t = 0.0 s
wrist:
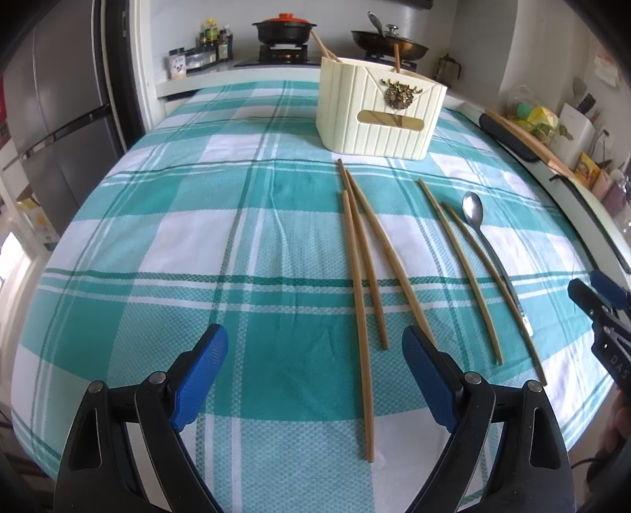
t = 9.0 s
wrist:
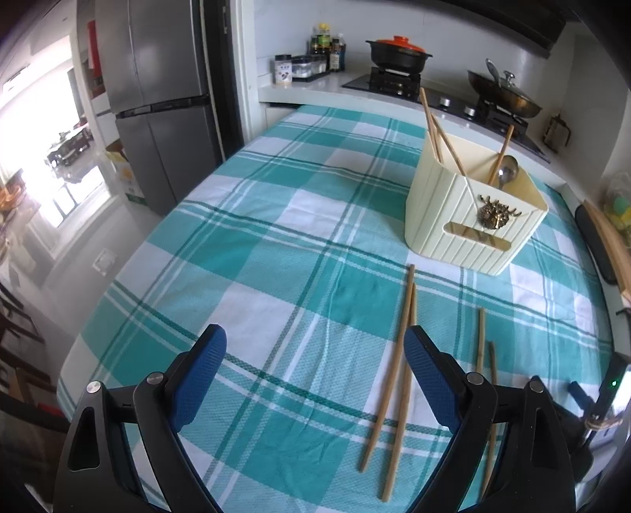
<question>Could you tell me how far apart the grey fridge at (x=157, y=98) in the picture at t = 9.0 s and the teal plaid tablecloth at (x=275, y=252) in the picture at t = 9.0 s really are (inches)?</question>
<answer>39.1</answer>
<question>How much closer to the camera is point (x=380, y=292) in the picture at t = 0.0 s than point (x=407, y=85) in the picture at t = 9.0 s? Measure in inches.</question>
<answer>18.5</answer>
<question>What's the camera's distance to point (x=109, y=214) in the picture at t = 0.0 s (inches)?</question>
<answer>8.2</answer>
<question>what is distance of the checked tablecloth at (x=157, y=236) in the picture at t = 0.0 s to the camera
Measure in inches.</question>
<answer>7.6</answer>
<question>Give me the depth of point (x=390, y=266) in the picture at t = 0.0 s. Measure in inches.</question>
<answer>7.5</answer>
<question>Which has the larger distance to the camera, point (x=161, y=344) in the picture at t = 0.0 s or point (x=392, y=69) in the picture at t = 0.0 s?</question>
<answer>point (x=392, y=69) in the picture at t = 0.0 s</answer>
